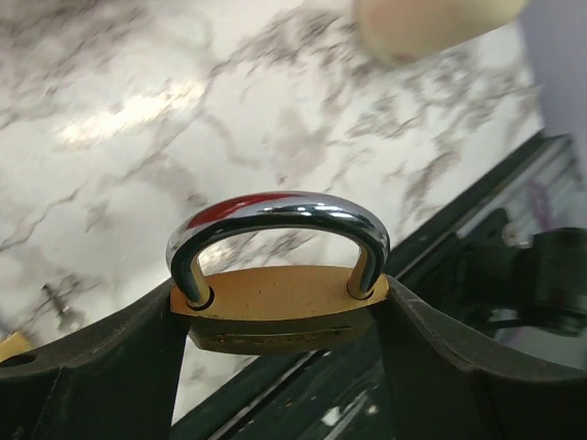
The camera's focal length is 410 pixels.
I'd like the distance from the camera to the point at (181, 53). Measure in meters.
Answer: approx. 0.269 m
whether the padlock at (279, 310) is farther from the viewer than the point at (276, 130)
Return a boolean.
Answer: false
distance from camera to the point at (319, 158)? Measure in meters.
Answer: approx. 0.331 m
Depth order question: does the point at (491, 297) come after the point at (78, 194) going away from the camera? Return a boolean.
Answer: true
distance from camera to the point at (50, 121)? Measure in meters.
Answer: approx. 0.227 m
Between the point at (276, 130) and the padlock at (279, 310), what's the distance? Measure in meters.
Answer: approx. 0.213 m
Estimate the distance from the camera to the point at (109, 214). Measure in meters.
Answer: approx. 0.244 m
